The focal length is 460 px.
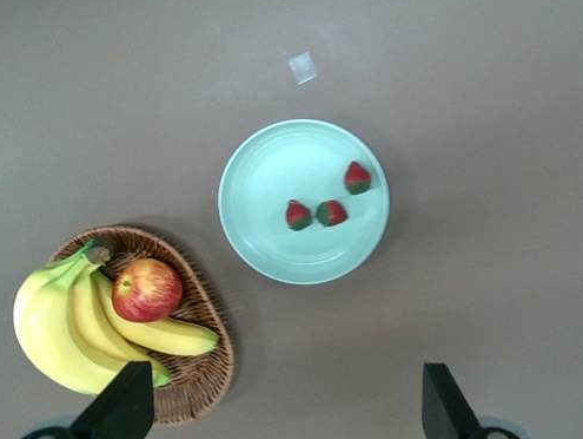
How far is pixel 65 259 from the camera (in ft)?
1.734

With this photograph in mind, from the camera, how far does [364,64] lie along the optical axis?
1.677 feet

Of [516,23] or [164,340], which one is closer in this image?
[516,23]

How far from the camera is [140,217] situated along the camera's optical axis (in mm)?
582

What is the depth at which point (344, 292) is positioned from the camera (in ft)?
1.918

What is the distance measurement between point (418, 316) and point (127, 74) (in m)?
0.464

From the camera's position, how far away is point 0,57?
21.61 inches

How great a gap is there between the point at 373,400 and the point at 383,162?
1.061 feet

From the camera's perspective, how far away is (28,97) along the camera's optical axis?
1.829ft

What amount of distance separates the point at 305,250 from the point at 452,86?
0.854 feet

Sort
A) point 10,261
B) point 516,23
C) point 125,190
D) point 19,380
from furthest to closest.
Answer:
point 19,380, point 10,261, point 125,190, point 516,23

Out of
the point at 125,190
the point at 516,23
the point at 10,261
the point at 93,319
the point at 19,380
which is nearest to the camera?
the point at 516,23

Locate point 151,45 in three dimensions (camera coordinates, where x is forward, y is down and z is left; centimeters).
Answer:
(52.7, -20.1, 16.2)

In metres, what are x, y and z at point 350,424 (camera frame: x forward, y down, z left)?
(0.633, 0.280, -0.082)

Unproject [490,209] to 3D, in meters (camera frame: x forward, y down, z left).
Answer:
(0.540, -0.012, -0.242)

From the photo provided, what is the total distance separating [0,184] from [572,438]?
2.704 ft

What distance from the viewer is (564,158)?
51.6 centimetres

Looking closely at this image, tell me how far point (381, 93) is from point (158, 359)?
17.33 inches

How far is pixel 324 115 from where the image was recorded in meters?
0.530

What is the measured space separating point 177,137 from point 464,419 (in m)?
0.496

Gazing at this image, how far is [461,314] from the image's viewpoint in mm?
578

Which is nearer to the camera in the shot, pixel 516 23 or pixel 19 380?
pixel 516 23

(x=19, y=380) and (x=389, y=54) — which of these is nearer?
(x=389, y=54)
